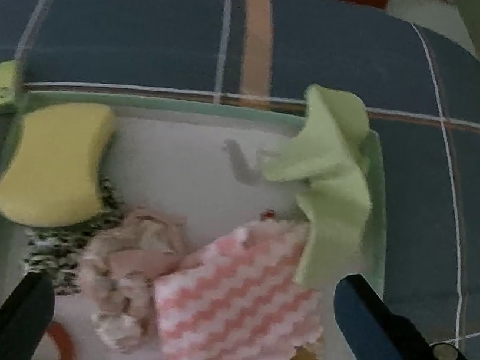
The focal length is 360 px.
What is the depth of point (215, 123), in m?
0.30
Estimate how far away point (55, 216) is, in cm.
22.0
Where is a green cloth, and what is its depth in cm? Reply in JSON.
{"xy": [326, 157], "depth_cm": 24.5}
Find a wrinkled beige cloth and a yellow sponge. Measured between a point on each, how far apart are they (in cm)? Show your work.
Wrinkled beige cloth: pixel (123, 258), depth ~ 23.4 cm
Yellow sponge: pixel (48, 186), depth ~ 22.4 cm
Offset in the image plane ~ 6.8 cm
Depth offset = 23.4 - 22.4 = 1.0 cm
Distance = sqrt(offset in the image plane**2 + depth offset**2) = sqrt(6.8**2 + 1.0**2) = 6.9 cm
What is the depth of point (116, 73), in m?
0.32
